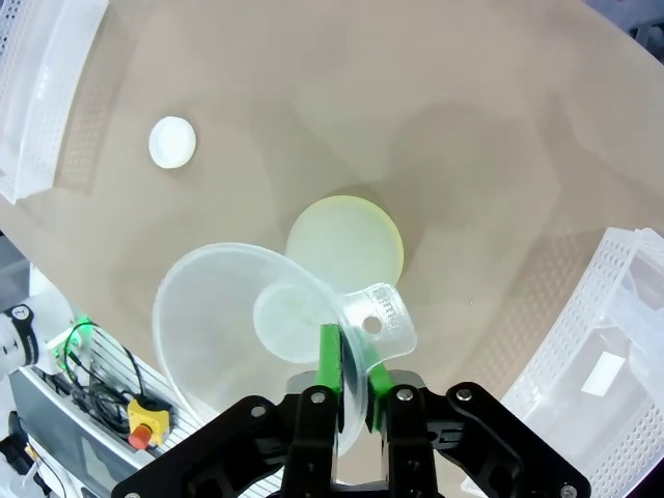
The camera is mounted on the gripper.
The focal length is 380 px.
A string stretched from the yellow liquid seen at (344,243) to the funnel seen at (250,316) would measure 16.8 cm.
By my estimate, the point at (131,357) is 63.1 cm from the camera.
The distance between the lens and the yellow liquid seen at (344,243) is 33.8 cm.
